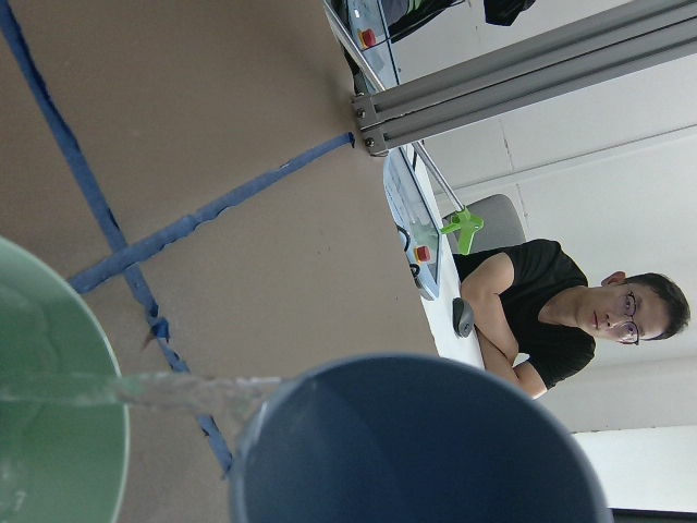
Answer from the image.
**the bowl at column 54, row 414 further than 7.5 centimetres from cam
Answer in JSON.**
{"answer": true}

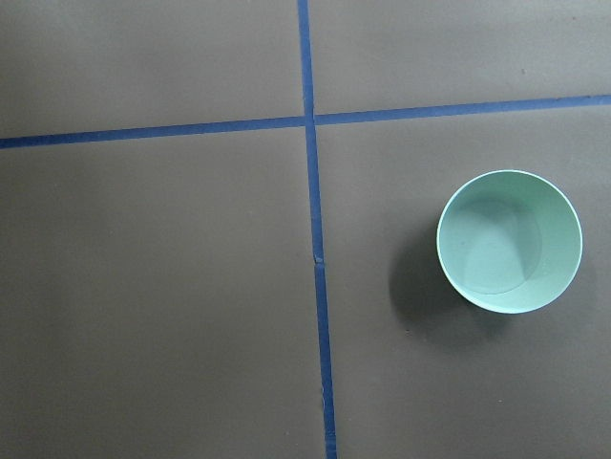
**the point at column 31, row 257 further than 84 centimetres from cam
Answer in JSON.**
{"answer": false}

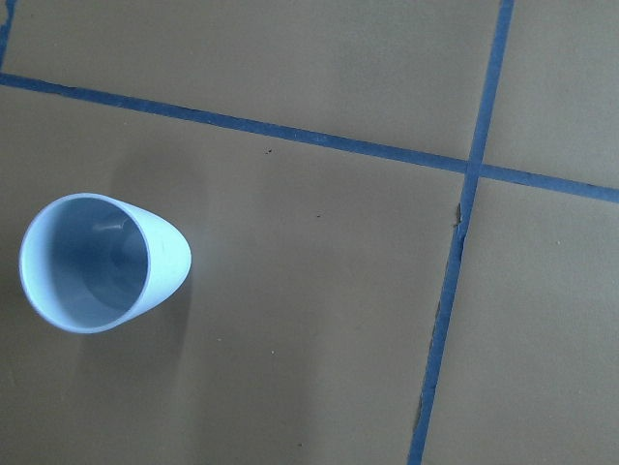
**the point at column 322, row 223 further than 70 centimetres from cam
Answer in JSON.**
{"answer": false}

